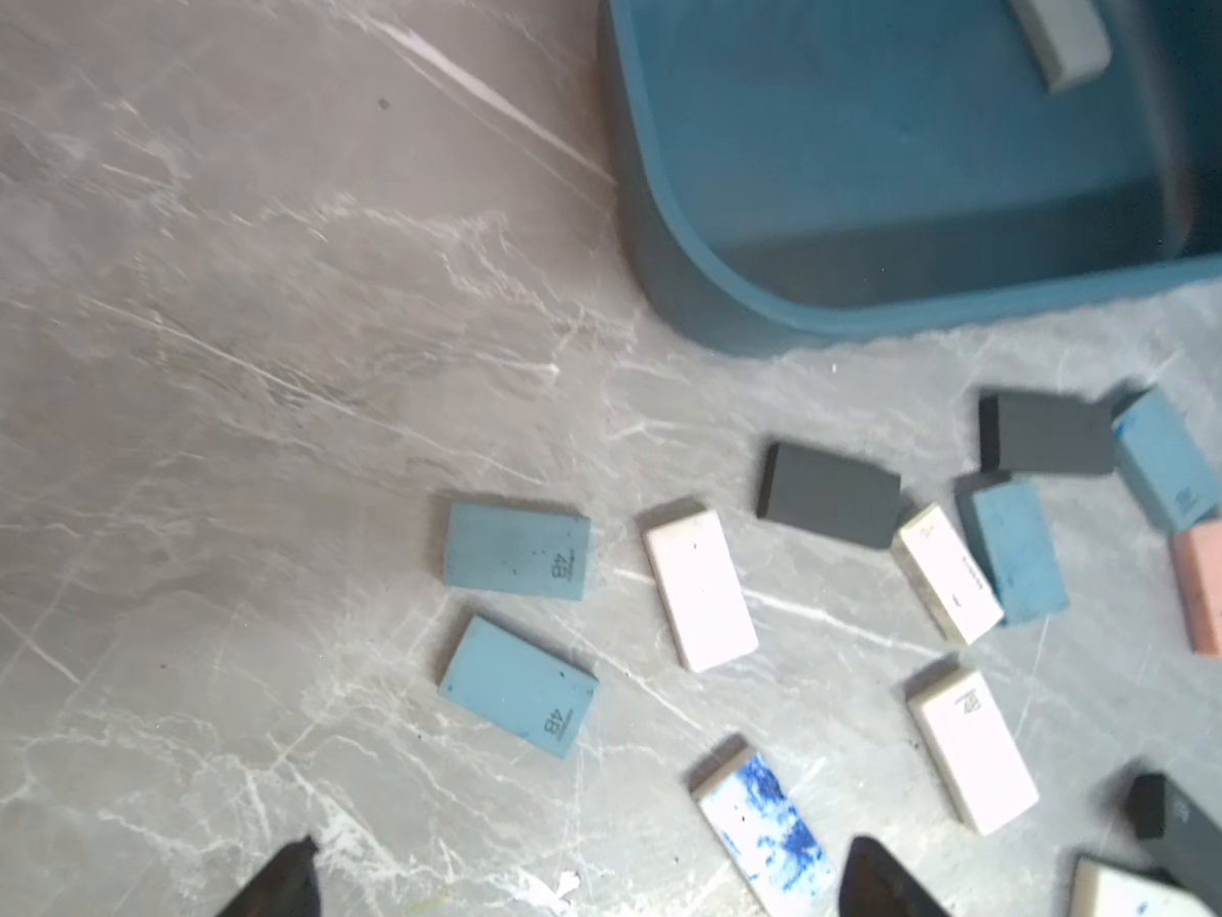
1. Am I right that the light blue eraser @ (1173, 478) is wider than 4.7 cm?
no
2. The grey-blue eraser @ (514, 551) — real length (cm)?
approx. 4.4 cm
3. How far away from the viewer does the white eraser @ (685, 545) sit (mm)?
approx. 221 mm
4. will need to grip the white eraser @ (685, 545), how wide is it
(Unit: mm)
approx. 25 mm
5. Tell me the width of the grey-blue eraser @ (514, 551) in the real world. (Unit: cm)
approx. 2.4 cm
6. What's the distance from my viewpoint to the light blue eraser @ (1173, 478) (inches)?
approx. 9.7 in
